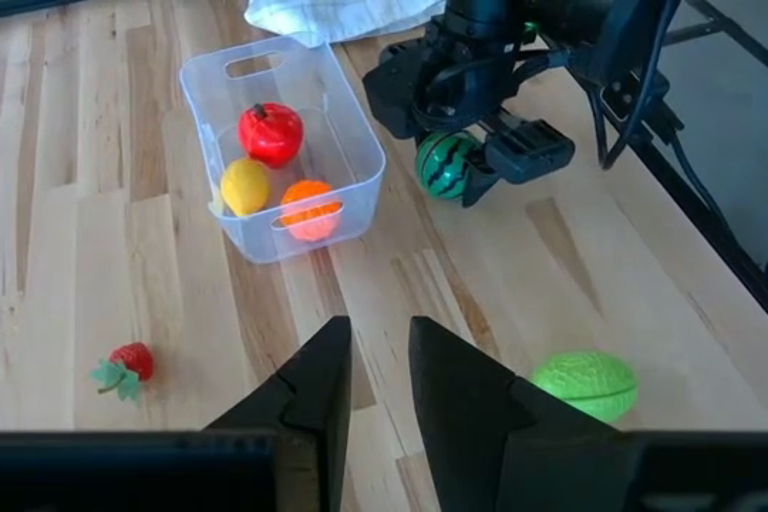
Would an arrow drawn from the gripper pointing toward the red pepper at (272, 132) aim to the left or right? Left.
Calling sorted(objects, key=lambda o: o.y) on pixel coordinates with y pointing down, which is first, the tiny strawberry at (120, 371) or the orange at (312, 222)? The orange.
Cutting away the image from the bottom up, is the lemon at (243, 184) gone before the tiny strawberry at (120, 371)? No.
Suppose a coordinate system puts the tiny strawberry at (120, 371) at a lower x than the lemon. Toward which image side, left or right, does x increase? Right.
From the camera's view, which way should the tiny strawberry at (120, 371) be slid if it is meant to get closer to the lemon sideways: right or left? Right.
